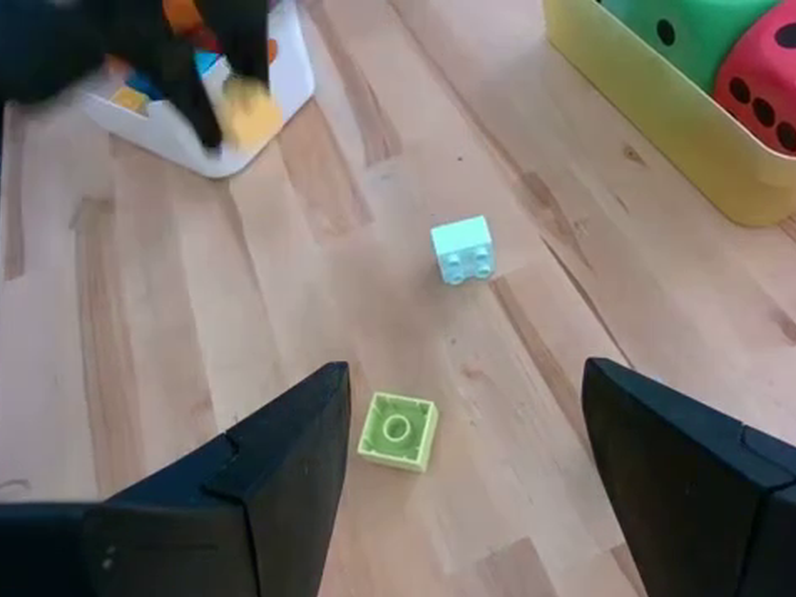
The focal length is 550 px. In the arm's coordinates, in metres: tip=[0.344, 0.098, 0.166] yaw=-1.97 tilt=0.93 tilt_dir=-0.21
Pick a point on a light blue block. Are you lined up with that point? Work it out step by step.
Light blue block: pixel (465, 258)
Where the gripper would land if it went straight down: (536, 526)
Gap right in the picture ≈ -0.024 m
Gap up in the picture ≈ 0.140 m
Picture right, in the arm's axes = (cos(yaw), sin(yaw)) = (cos(-1.97), sin(-1.97)) = (-0.389, -0.921)
Picture up, in the arm's axes = (-sin(yaw), cos(yaw)) = (0.921, -0.389)
Move = gap right × picture right + gap up × picture up = -0.024 × (-0.389, -0.921) + 0.140 × (0.921, -0.389) = (0.138, -0.032) m
Target = tip + move = (0.344, 0.098) + (0.138, -0.032) = (0.482, 0.066) m
Distance to move = √(0.138² + (-0.032)²) = 0.142 m
Lined up (within 0.02 m)? 0.142 ≥ 0.02, so no
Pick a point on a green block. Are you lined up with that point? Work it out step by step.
Green block: pixel (402, 417)
Where the gripper would land if it went straight down: (536, 526)
Gap right in the picture ≈ -0.060 m
Gap up in the picture ≈ 0.049 m
Picture right, in the arm's axes = (cos(yaw), sin(yaw)) = (cos(-1.97), sin(-1.97)) = (-0.389, -0.921)
Picture up, in the arm's axes = (-sin(yaw), cos(yaw)) = (0.921, -0.389)
Move = gap right × picture right + gap up × picture up = -0.060 × (-0.389, -0.921) + 0.049 × (0.921, -0.389) = (0.068, 0.036) m
Target = tip + move = (0.344, 0.098) + (0.068, 0.036) = (0.412, 0.134) m
Distance to move = √(0.068² + 0.036²) = 0.077 m
Lined up (within 0.02 m)? 0.077 ≥ 0.02, so no
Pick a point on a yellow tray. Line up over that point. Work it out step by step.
Yellow tray: pixel (758, 183)
Where the gripper would land if it went straight down: (536, 526)
Gap right in the picture ≈ 0.132 m
Gap up in the picture ≈ 0.156 m
Picture right, in the arm's axes = (cos(yaw), sin(yaw)) = (cos(-1.97), sin(-1.97)) = (-0.389, -0.921)
Picture up, in the arm's axes = (-sin(yaw), cos(yaw)) = (0.921, -0.389)
Move = gap right × picture right + gap up × picture up = 0.132 × (-0.389, -0.921) + 0.156 × (0.921, -0.389) = (0.092, -0.182) m
Target = tip + move = (0.344, 0.098) + (0.092, -0.182) = (0.436, -0.084) m
Distance to move = √(0.092² + (-0.182)²) = 0.204 m
Lined up before moving (within 0.02 m)? 0.204 ≥ 0.02, so no
